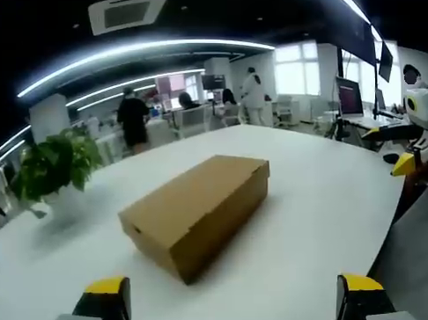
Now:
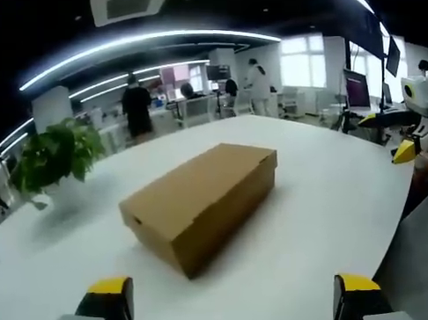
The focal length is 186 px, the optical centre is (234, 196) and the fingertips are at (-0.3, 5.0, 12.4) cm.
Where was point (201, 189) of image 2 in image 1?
[196, 200]
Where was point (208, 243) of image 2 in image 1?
[204, 251]
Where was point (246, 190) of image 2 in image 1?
[239, 200]
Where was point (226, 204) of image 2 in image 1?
[221, 213]
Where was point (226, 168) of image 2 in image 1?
[220, 179]
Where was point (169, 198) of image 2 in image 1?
[166, 208]
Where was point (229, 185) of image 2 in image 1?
[223, 196]
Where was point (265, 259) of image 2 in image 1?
[259, 265]
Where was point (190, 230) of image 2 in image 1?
[186, 238]
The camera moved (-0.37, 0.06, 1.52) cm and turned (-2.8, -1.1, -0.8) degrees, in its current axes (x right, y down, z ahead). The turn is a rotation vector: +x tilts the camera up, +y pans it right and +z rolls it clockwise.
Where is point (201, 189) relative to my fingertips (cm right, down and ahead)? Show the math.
In image 1: (196, 200)
Lens distortion: small
With the camera's turn undone = (196, 200) rotated by (2.8, 1.1, 0.8) degrees = (200, 190)
Shift in x = 200 - 201 = -1 px, too small to triangulate
Depth by eye: about 28.7 cm
Right of the camera = (x - centre x) * depth / focal length = (201 - 234) * 28.7 / 186 = -5.1 cm
Down from the camera = (y - centre y) * depth / focal length = (189 - 196) * 28.7 / 186 = -1.1 cm
Offset = (right, down, depth) - fingertips = (-5.1, -1.1, 28.7) - (-0.3, 5.0, 12.4) = (-4.8, -6.1, 16.3) cm
Between the fingers? no
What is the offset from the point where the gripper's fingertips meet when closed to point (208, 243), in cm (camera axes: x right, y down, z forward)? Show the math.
In image 1: (204, 251)
Lens distortion: small
With the camera's turn undone = (204, 251) rotated by (2.8, 1.1, 0.8) degrees = (207, 241)
Shift in y = 241 - 243 = -2 px, too small to triangulate
Depth by eye: about 26.9 cm
Right of the camera: about -3.9 cm
Down from the camera: about 7.1 cm
Offset = (right, down, depth) - fingertips = (-3.9, 7.1, 26.9) - (-0.3, 5.0, 12.4) = (-3.6, 2.1, 14.5) cm
Between the fingers? no
